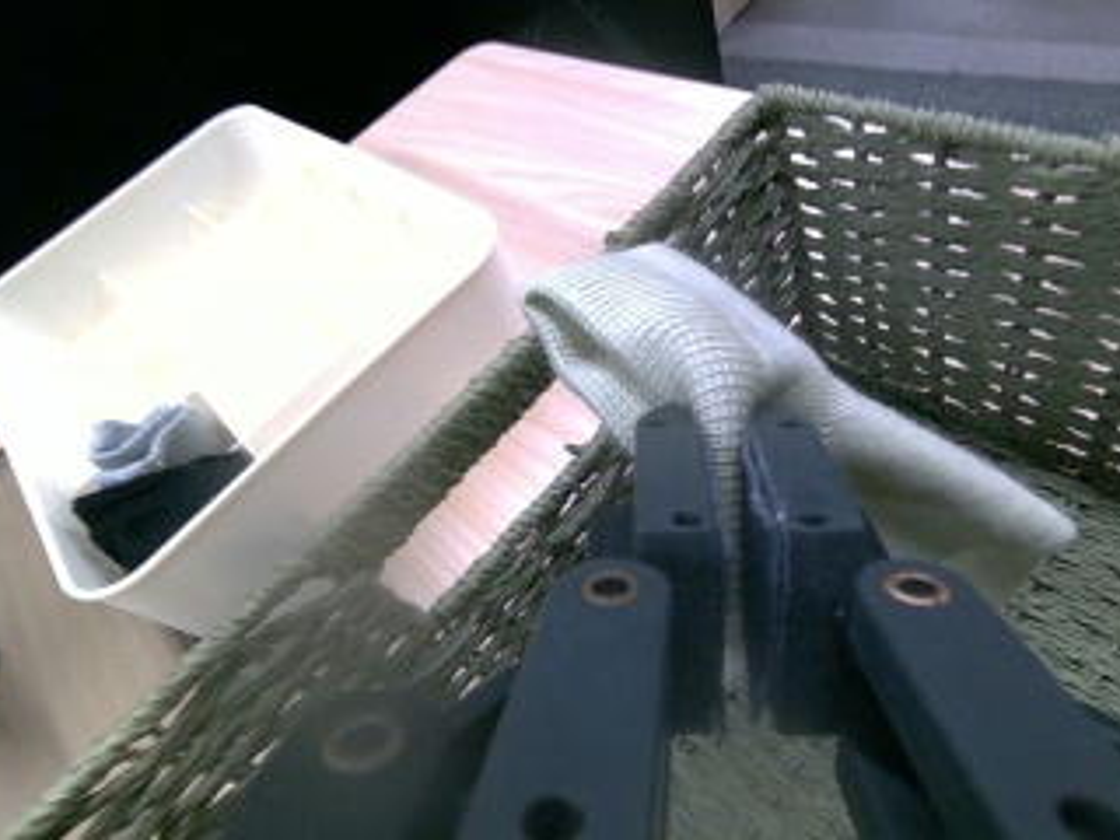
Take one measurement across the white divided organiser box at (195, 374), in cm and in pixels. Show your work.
Actual size ≈ 19.7 cm
Edges: (36, 516), (416, 179)
Apparent size = √((416 - 36)² + (516 - 179)²) = 508 px
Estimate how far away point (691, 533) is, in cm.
7.7
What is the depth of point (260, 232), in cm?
44.1
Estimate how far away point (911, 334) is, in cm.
25.3
